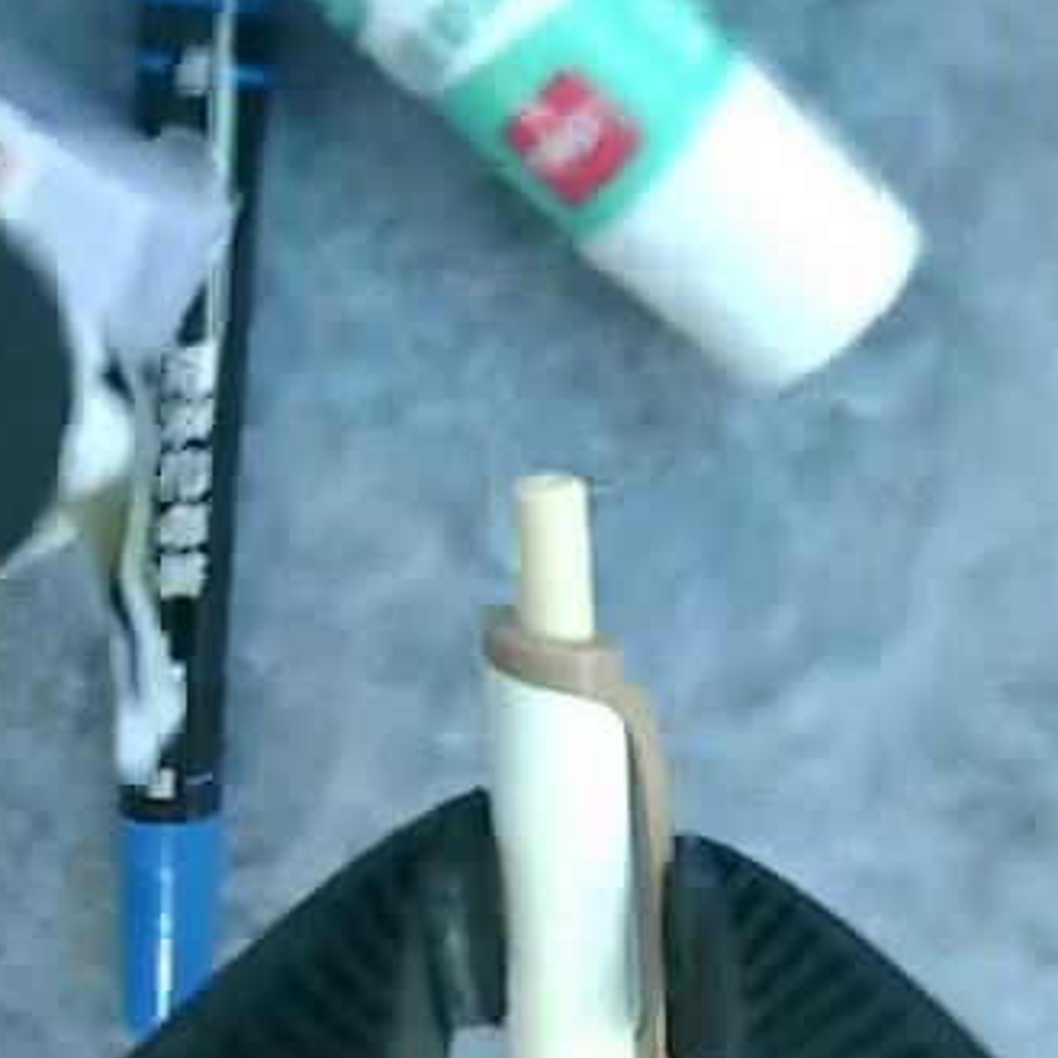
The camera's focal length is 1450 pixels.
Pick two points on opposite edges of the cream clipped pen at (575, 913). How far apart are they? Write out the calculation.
Physical size ≈ 1.4 cm
Endpoints: (507, 918), (664, 907)
Apparent size = √((664 − 507)² + (918 − 907)²) = 157 px
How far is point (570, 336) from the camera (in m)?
0.138
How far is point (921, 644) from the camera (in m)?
0.148
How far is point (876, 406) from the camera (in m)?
0.141
